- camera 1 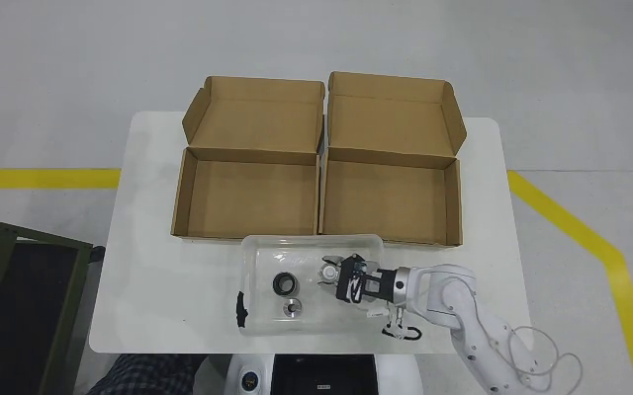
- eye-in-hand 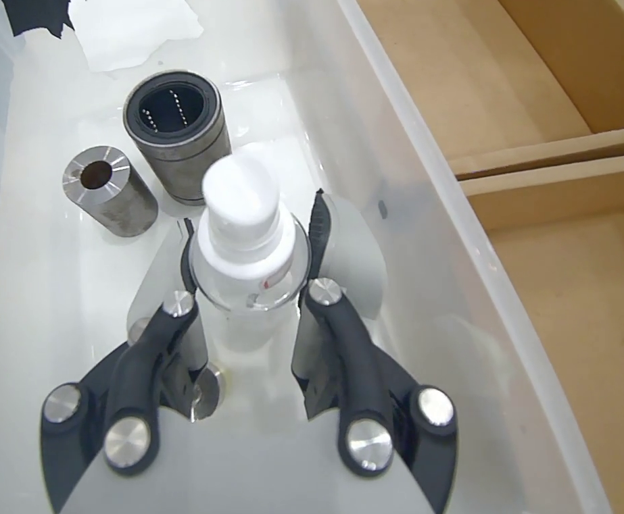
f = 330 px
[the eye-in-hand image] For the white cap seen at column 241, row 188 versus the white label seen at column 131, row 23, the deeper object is the white label.
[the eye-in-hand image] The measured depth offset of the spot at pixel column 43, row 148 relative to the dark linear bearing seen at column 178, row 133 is 5.2 centimetres.
